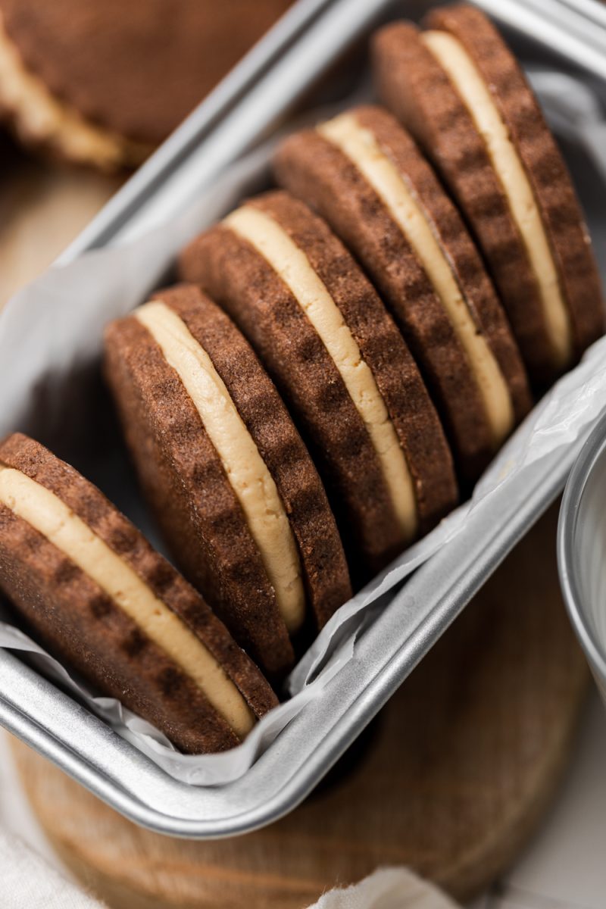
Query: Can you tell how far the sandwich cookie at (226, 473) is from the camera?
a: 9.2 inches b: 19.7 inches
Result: a
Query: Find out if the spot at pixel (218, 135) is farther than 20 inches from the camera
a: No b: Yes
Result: a
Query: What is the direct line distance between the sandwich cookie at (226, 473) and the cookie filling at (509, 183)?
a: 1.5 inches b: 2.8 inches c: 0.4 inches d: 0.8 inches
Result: b
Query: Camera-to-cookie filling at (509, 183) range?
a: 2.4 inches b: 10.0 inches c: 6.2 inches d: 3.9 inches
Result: b
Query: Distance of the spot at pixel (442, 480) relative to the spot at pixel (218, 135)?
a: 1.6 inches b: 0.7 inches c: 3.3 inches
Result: c
